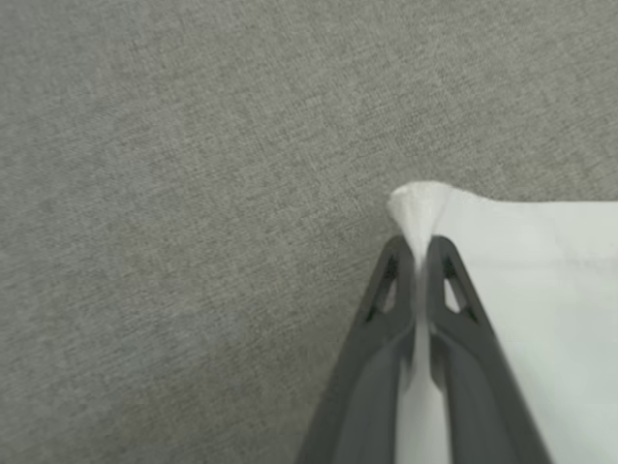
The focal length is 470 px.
Compared to the spot at (x=611, y=328), how much farther from the lens is the spot at (x=329, y=79)?
[A] 0.076 meters [B] 0.026 meters [C] 0.015 meters [D] 0.044 meters
B

Camera distance of the spot at (x=358, y=141)?
[A] 0.146 meters [B] 0.433 meters [C] 0.251 meters
A

Compute the depth of the spot at (x=235, y=176) in camera coordinates.
[A] 0.147 meters [B] 0.290 meters [C] 0.571 meters [D] 1.125 meters
A

What is the depth value of the spot at (x=52, y=336)?
[A] 0.142 meters [B] 0.304 meters [C] 0.031 meters [D] 0.066 meters
A

how far away is the spot at (x=506, y=160) from the camera in this shot
[A] 0.201 meters [B] 0.140 meters
B

